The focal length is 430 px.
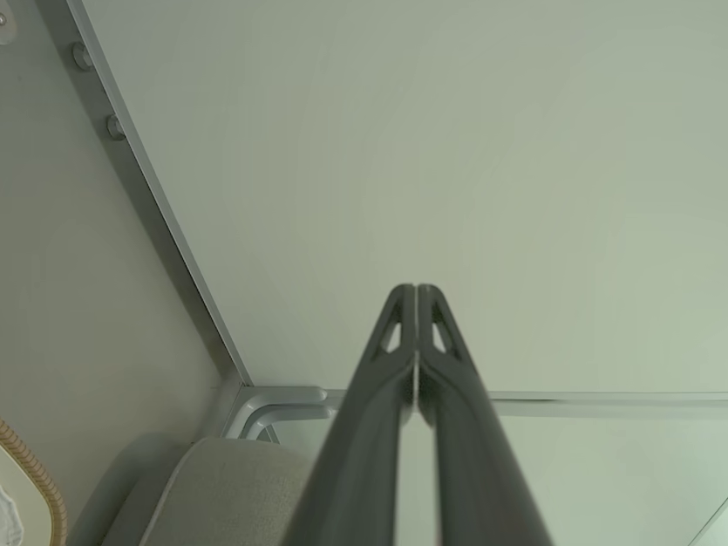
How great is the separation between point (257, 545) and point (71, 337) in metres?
0.373

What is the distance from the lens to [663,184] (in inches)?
20.48

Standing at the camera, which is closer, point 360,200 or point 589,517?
point 360,200

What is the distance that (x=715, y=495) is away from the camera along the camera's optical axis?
2.900 ft

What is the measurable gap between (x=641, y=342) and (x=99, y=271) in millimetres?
868

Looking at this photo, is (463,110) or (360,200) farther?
(360,200)

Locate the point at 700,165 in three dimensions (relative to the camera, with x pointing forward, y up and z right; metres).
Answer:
(0.495, 0.138, 0.428)

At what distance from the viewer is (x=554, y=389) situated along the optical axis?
79.4cm

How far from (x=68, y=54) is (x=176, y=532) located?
0.670 m

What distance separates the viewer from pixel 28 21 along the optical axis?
539mm

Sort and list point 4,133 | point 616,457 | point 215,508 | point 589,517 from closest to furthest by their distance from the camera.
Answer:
1. point 4,133
2. point 215,508
3. point 616,457
4. point 589,517

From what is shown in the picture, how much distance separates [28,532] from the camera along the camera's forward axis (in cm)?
40.1

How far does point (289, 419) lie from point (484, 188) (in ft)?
2.148

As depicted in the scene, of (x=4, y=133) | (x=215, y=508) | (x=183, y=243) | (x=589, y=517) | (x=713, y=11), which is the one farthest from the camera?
(x=589, y=517)

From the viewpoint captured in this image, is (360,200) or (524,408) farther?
(524,408)

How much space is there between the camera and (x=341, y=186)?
61.4 cm

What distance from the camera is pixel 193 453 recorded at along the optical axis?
705mm

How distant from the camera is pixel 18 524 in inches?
15.70

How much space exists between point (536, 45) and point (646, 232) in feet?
1.000

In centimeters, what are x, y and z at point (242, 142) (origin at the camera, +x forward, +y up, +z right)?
(60.0, 18.0, -16.4)

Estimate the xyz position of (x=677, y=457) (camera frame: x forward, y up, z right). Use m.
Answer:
(0.827, -0.394, 0.668)

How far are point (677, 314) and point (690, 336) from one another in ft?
0.188

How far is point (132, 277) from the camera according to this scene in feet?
2.338
